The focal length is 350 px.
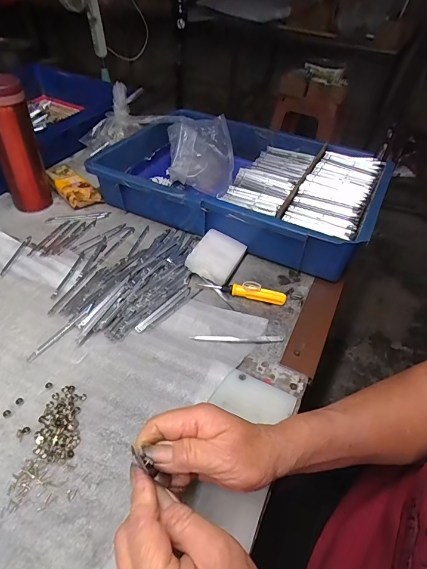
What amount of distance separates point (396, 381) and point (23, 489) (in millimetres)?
336

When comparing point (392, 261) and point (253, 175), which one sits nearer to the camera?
point (253, 175)

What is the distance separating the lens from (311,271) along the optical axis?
0.478 m

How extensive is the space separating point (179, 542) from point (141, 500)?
0.105 ft

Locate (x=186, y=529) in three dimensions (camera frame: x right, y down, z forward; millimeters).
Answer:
(-16, 144, 208)

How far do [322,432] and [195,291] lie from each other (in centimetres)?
23.8

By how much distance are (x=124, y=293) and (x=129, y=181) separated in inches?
7.01

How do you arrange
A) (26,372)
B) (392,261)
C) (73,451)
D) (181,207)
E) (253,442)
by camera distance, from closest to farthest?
1. (253,442)
2. (73,451)
3. (26,372)
4. (181,207)
5. (392,261)

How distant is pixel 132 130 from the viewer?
682mm

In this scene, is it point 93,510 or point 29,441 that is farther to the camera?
point 29,441

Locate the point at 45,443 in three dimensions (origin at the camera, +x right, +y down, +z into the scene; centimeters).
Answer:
(-15.1, 14.2, 31.7)

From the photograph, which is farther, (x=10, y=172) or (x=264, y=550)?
(x=10, y=172)

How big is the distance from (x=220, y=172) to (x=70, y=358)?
16.16 inches

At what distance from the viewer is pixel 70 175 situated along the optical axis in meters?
0.587

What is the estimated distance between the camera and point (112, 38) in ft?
6.215

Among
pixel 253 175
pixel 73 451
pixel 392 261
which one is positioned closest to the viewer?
pixel 73 451

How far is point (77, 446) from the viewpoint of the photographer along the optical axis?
318 mm

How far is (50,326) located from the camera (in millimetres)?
407

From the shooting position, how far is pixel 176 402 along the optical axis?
0.346 m

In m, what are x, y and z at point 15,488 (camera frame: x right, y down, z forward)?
(-0.164, 0.169, 0.293)

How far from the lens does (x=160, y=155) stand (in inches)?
26.85

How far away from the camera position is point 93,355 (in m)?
0.384

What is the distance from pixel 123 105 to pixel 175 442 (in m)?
0.615
